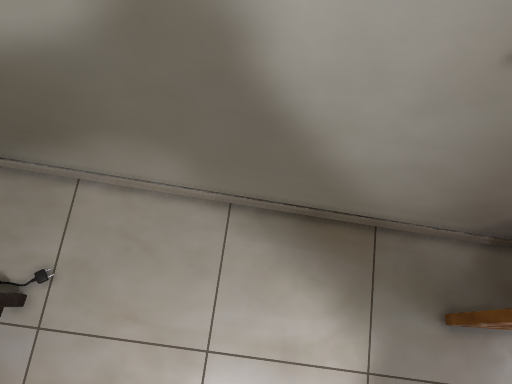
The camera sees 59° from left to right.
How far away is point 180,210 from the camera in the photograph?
1.430 m

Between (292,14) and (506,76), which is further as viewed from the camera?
(506,76)

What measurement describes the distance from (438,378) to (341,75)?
1067 mm

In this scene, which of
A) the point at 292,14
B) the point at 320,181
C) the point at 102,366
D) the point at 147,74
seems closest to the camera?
the point at 292,14

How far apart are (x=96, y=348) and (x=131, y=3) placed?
1.001 metres

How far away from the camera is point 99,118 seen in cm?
99.7

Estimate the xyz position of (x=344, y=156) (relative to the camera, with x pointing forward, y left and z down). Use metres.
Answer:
(1.017, -0.198, -0.079)

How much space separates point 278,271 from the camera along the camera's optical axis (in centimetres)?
140.8

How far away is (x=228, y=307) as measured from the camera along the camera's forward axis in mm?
1359

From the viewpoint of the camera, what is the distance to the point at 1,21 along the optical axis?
27.81 inches

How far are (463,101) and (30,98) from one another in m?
0.836

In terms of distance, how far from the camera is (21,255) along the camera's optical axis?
1.336m

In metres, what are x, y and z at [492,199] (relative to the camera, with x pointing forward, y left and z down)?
(1.146, -0.595, 0.019)

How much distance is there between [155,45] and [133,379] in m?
0.956

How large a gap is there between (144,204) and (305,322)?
0.613 metres

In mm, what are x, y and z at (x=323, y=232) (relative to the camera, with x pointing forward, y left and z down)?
(1462, -217, 130)

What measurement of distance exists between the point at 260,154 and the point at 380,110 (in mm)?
340

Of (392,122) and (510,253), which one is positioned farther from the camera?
(510,253)

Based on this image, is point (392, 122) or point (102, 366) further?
point (102, 366)

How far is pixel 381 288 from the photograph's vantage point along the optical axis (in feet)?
4.688

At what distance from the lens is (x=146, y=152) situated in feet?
3.786

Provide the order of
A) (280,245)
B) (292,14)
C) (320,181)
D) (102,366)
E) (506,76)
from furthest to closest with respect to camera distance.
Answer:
(280,245) → (102,366) → (320,181) → (506,76) → (292,14)

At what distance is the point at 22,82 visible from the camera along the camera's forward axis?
0.887 meters
